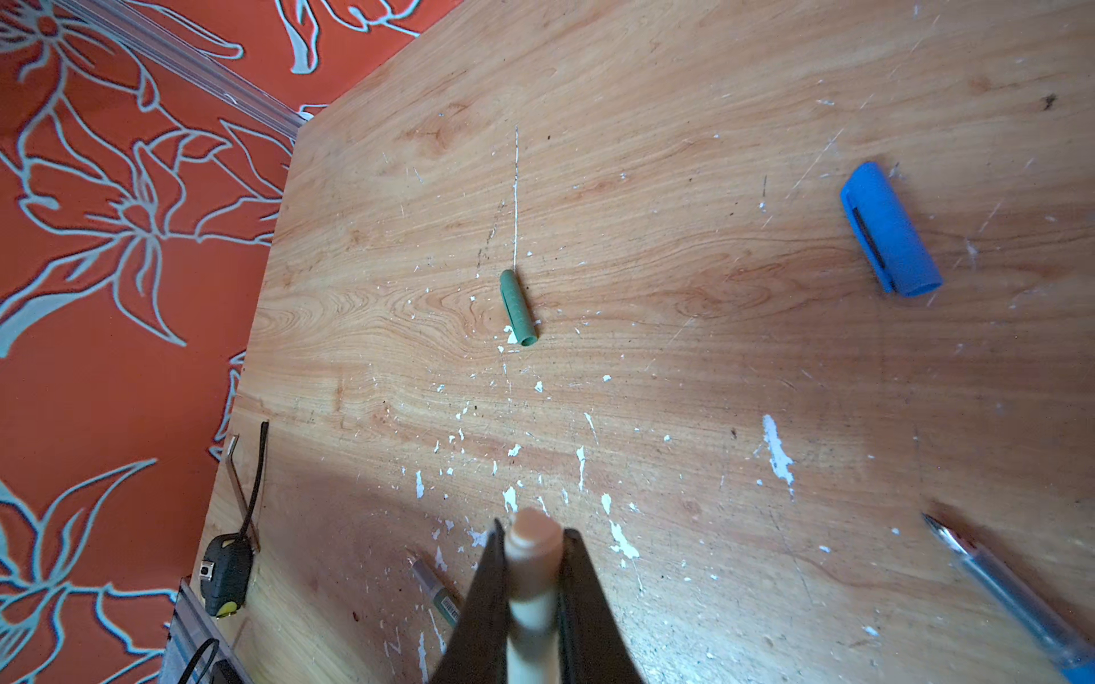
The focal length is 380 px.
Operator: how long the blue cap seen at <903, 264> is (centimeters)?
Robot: ~5.7 cm
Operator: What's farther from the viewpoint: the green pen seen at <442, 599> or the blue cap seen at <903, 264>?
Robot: the green pen
